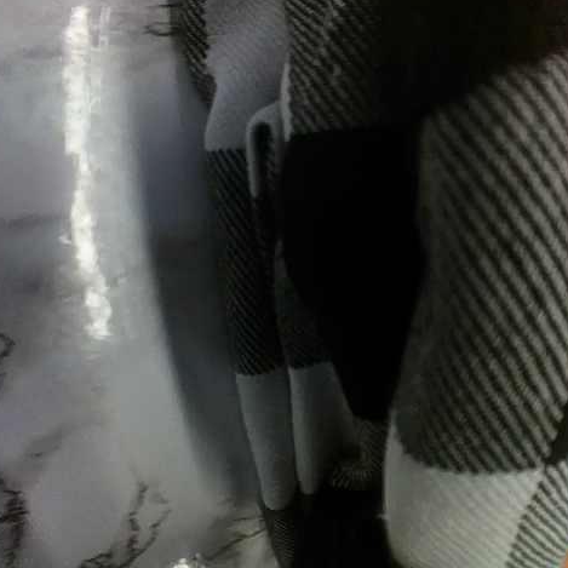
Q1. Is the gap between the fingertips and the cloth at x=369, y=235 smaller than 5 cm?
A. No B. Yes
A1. A

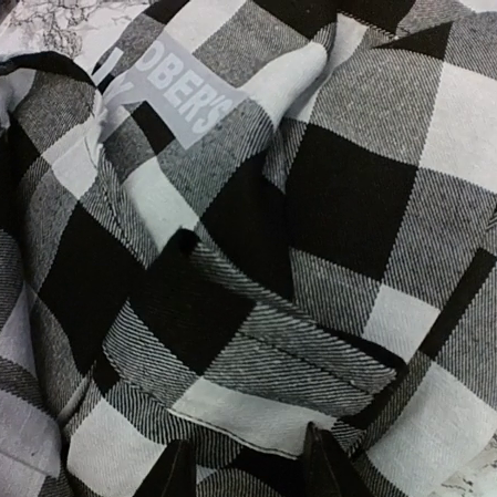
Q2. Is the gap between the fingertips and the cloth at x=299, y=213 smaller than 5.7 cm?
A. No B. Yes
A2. A

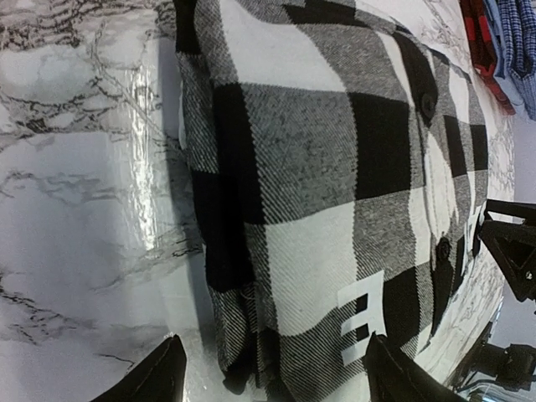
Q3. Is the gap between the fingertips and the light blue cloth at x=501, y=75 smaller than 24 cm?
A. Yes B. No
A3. B

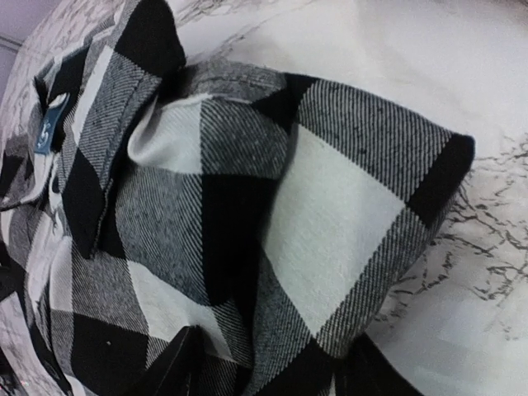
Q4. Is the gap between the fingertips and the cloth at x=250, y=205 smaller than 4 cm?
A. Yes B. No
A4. B

